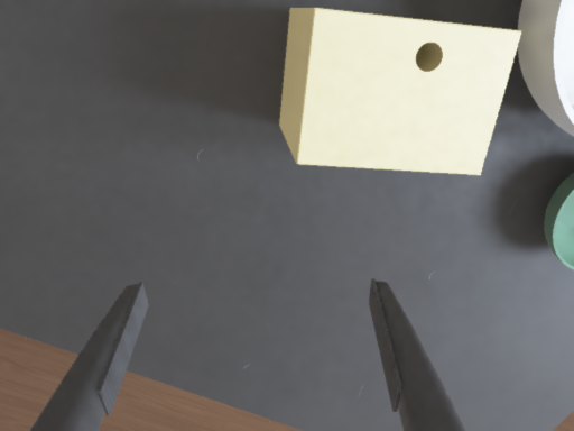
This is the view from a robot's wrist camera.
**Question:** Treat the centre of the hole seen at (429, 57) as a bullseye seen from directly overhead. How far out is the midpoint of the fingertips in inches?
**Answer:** 4.0

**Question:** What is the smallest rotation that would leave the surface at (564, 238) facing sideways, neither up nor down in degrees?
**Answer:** 51

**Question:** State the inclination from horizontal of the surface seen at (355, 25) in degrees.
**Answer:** 0

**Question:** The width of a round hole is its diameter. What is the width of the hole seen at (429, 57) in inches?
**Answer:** 0.5

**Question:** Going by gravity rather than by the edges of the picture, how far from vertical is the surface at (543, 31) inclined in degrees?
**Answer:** 2

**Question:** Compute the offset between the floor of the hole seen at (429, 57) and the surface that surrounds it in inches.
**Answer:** 0.9

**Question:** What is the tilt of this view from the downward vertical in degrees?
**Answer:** 26

